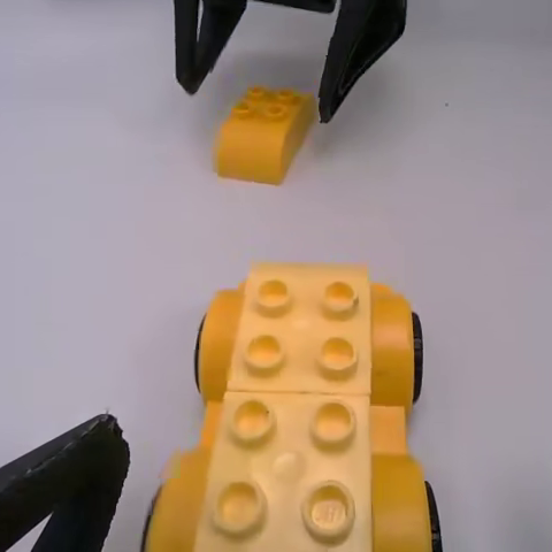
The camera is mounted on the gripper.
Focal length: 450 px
The car at (x=299, y=392) is located 14 millimetres from the end effector's fingertips.
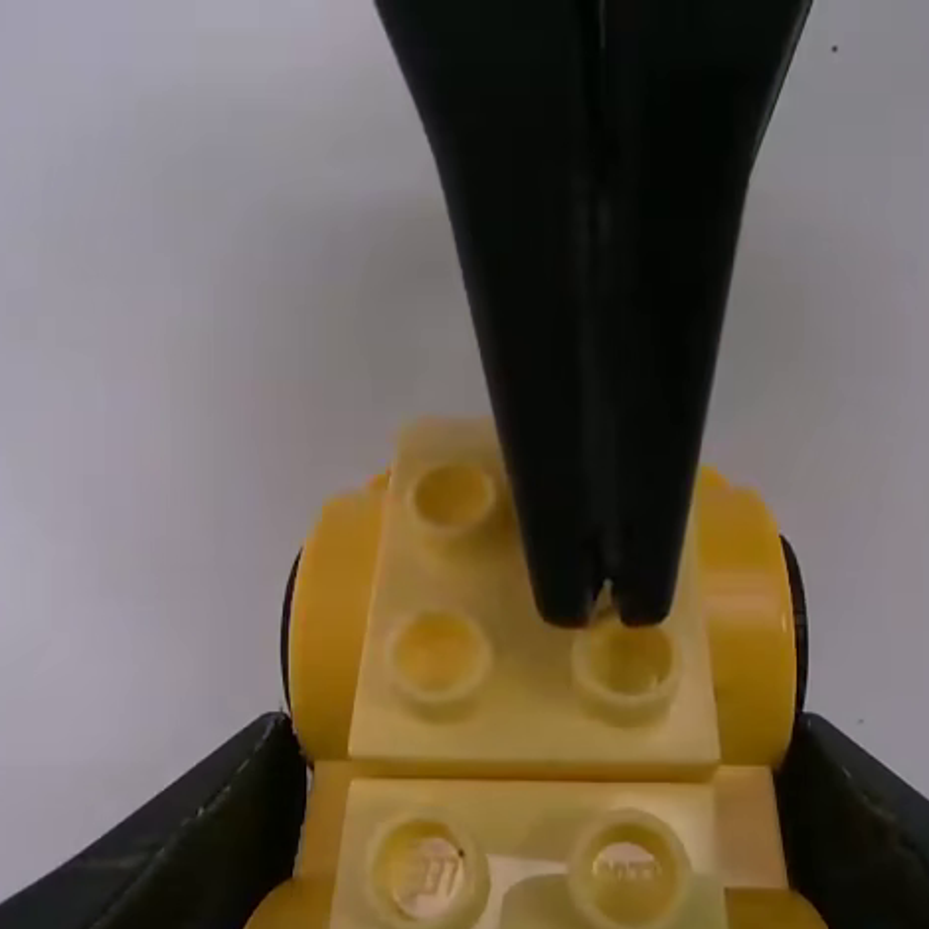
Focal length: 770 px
The yellow blocks at (x=443, y=655) is located 32 millimetres from the end effector's fingertips.
